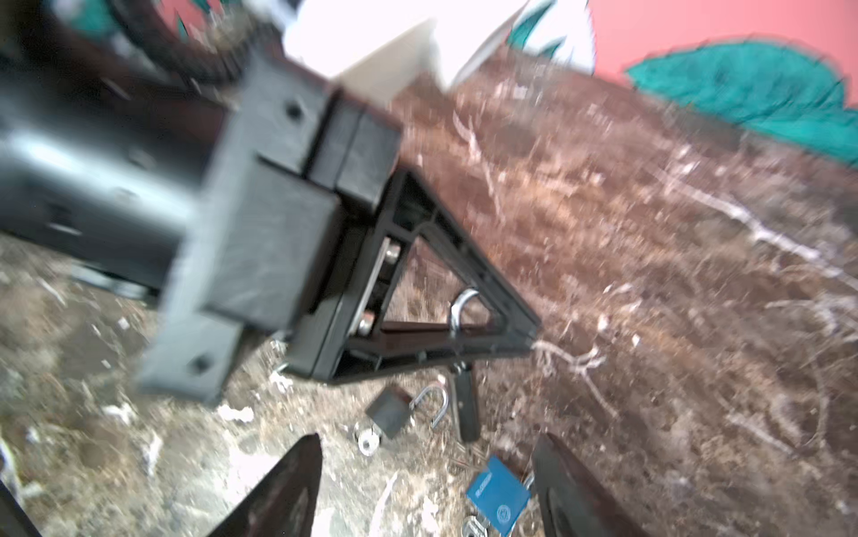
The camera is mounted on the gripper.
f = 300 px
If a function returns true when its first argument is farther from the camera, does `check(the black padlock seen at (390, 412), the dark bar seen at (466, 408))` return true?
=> yes
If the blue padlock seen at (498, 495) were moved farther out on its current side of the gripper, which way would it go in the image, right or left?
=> right
